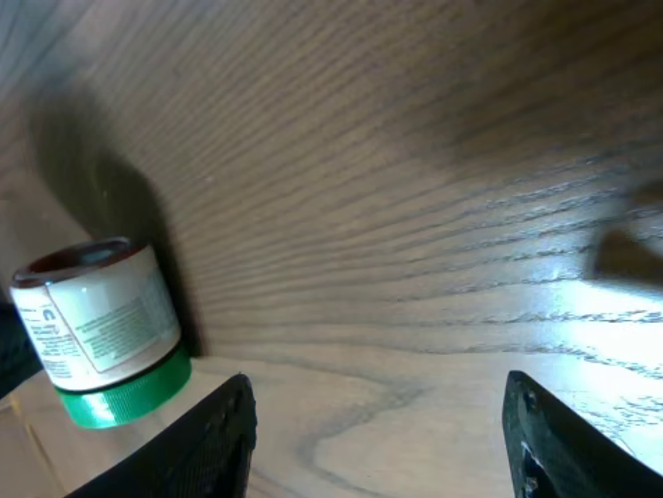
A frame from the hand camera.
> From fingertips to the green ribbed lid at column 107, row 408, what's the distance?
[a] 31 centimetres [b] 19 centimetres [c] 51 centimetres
b
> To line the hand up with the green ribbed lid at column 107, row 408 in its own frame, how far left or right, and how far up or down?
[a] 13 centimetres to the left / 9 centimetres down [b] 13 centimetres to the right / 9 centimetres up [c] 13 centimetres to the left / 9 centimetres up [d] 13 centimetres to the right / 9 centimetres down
a
